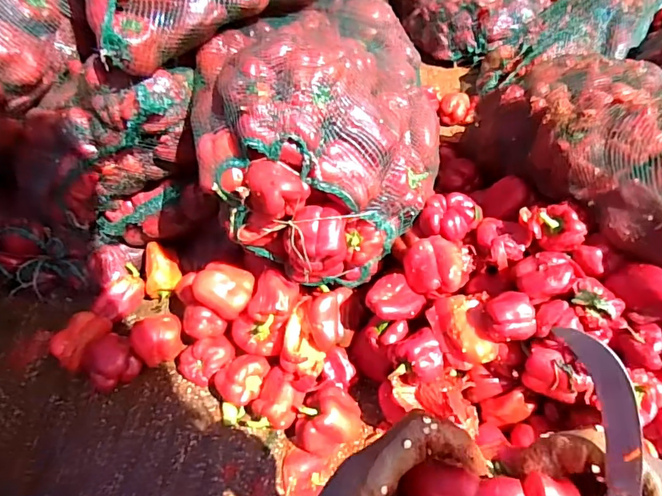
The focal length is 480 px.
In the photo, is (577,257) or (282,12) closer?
(577,257)

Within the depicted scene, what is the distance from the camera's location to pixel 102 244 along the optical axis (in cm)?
106.7

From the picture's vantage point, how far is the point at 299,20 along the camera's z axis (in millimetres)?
953

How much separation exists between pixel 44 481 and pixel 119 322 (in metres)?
0.298

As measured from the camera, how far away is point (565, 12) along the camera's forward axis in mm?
1464

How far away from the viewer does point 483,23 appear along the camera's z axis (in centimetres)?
159.1

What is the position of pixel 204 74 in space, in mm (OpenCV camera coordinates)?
(-218, -300, 848)

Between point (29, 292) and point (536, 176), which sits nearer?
point (536, 176)

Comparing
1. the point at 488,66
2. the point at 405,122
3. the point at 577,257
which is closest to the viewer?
the point at 577,257

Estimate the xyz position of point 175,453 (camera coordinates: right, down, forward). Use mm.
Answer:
(-254, 340, 810)

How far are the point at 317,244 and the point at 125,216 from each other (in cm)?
47.9

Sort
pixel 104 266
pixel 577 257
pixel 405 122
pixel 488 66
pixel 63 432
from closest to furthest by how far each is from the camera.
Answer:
pixel 577 257 → pixel 405 122 → pixel 63 432 → pixel 104 266 → pixel 488 66

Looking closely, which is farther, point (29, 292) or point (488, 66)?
point (488, 66)

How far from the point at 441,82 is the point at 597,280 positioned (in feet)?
3.815

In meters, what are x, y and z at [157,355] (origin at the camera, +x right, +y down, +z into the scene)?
(-0.317, 0.197, 0.905)

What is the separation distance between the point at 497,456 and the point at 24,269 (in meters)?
1.086

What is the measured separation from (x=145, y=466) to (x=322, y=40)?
0.751 m

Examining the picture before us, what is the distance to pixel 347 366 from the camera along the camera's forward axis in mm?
825

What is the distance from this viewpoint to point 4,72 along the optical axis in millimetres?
826

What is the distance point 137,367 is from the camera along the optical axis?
0.915m

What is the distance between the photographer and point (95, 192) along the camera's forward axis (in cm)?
93.7

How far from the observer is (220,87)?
71.5 centimetres

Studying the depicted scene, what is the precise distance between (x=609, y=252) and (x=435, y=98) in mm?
876
